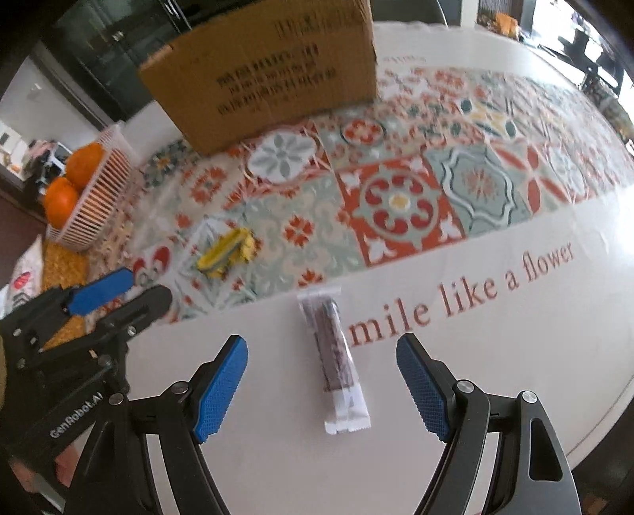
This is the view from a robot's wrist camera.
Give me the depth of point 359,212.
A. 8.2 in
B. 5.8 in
A.
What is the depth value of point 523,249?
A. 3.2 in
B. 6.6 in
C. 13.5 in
B.
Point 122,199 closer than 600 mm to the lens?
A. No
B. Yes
B.
